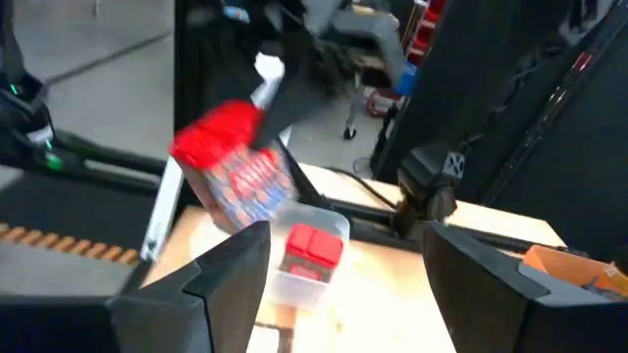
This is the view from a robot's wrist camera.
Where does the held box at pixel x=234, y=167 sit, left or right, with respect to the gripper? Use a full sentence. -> With respect to the fingers, the held box at pixel x=234, y=167 is located on the left.
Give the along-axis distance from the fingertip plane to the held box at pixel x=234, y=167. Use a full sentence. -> The forward distance from the fingertips along the tool axis to the held box at pixel x=234, y=167 is 9.9 cm.
